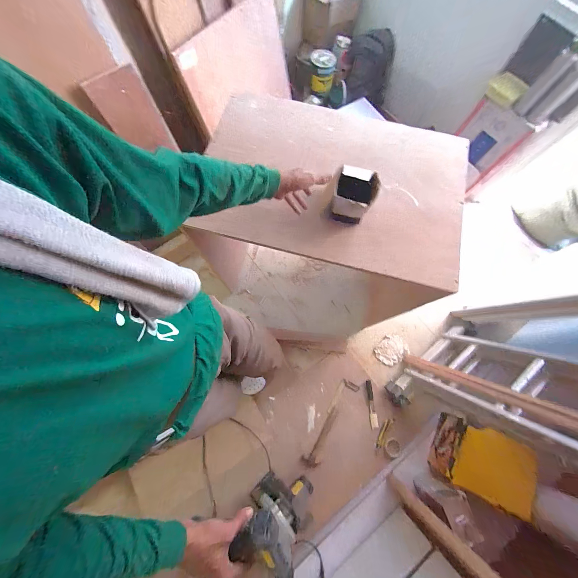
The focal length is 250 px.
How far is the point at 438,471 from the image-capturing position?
1167 mm

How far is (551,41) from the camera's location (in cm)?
108.1

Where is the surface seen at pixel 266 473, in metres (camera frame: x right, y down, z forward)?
(-0.114, 0.939, 1.264)

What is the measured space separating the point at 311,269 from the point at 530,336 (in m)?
1.130

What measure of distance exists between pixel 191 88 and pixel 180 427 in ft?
4.628

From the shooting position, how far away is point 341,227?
76.2 cm

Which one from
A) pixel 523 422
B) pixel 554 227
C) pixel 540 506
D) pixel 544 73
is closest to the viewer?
pixel 523 422

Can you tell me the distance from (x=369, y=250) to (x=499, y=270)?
5.142 ft

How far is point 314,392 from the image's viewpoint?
56.37 inches

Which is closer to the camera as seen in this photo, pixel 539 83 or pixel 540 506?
pixel 540 506

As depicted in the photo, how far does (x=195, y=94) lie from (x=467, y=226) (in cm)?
194.4

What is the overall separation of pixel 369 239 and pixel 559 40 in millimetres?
1321

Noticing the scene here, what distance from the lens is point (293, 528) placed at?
1.092 metres

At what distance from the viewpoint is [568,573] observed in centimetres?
84.3

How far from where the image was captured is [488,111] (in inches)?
49.42

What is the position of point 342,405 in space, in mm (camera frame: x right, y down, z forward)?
(303, 661, 1410)

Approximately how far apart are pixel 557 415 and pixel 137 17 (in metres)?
2.162

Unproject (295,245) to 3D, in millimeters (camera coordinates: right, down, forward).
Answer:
(21, -136, 776)

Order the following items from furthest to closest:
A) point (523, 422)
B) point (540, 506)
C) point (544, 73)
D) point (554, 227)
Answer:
point (554, 227) → point (544, 73) → point (540, 506) → point (523, 422)

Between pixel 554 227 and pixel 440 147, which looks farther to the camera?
pixel 554 227

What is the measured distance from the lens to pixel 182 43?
3.423 ft

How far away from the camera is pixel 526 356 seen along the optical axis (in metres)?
1.073

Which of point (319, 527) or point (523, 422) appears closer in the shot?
point (523, 422)
